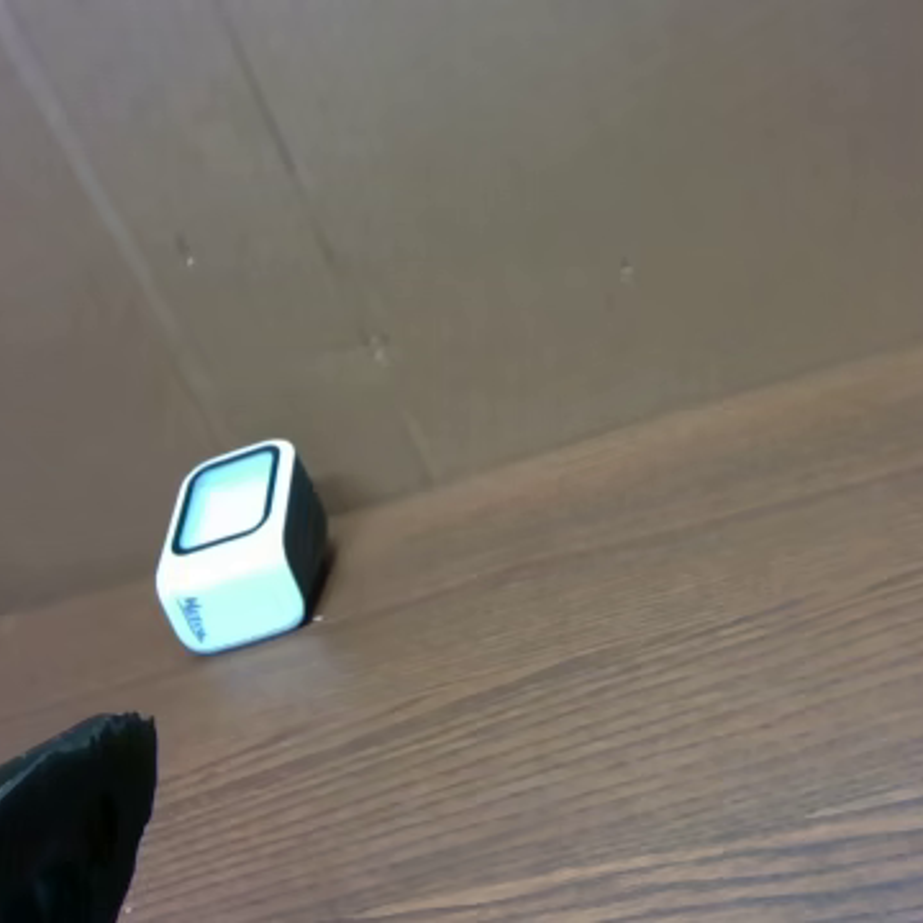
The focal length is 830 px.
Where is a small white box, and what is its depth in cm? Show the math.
Location: (242, 555)
Edge pixels: (157, 575), (324, 519)
Span in pixels = √((324 - 157)² + (575 - 519)²) = 176 px
Actual span ≈ 11.2 cm
Depth = focal length × actual span / span in pixels = 830 × 11.2 / 176 = 52.8 cm
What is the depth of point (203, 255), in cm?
58.6
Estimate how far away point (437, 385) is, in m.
0.623
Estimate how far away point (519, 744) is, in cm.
36.8
